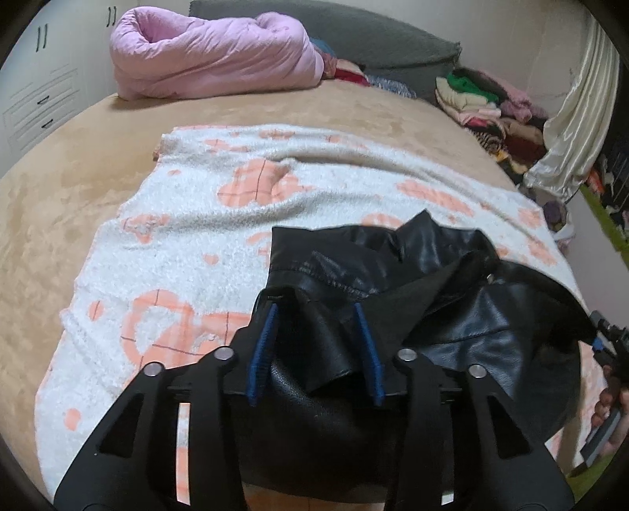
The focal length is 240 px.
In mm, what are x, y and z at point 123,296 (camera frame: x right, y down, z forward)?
(-187, 45, 181)

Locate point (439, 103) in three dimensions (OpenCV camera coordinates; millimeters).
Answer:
(935, -1094, 1387)

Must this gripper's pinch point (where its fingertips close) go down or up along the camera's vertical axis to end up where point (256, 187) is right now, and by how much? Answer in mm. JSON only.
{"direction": "up", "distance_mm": 117}

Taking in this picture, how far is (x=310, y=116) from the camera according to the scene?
58.8 centimetres

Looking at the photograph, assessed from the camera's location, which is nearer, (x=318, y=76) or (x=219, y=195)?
(x=219, y=195)

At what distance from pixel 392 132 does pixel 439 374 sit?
733 millimetres

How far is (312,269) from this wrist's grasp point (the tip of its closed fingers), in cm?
7.0

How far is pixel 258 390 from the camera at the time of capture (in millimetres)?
62

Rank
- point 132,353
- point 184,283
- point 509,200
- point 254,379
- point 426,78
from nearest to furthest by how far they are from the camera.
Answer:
point 254,379
point 132,353
point 184,283
point 509,200
point 426,78

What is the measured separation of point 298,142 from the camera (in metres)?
0.395

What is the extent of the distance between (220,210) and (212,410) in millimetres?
249

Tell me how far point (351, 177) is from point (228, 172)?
196 mm

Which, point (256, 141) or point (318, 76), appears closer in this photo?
point (256, 141)

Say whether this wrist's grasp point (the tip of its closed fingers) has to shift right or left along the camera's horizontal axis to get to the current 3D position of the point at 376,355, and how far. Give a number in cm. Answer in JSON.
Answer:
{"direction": "right", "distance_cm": 2.1}

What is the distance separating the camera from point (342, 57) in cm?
132.9

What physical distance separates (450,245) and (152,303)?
369 millimetres

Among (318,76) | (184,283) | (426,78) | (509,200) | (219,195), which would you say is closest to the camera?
(184,283)

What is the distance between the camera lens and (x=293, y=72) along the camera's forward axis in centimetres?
72.0

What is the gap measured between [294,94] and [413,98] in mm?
1086

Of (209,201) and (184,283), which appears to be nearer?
(184,283)

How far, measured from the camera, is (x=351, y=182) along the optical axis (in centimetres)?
37.7

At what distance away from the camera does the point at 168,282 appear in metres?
0.204

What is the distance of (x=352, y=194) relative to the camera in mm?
348

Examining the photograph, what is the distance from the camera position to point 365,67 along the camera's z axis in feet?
4.466

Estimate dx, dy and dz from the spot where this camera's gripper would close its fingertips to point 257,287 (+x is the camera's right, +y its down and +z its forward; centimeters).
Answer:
(-5.3, 0.1, 9.3)

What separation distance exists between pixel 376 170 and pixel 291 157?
0.158 meters

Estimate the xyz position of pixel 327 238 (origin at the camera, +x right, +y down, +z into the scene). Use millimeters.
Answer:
(13, -12, 234)
